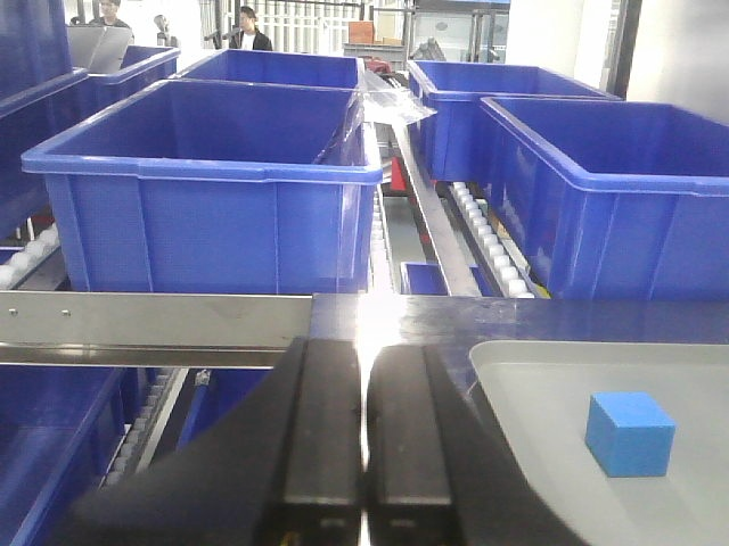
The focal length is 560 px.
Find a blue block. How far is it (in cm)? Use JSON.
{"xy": [629, 437], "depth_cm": 32.1}
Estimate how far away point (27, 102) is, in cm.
76.0
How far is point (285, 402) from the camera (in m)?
0.09
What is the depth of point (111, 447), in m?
1.10
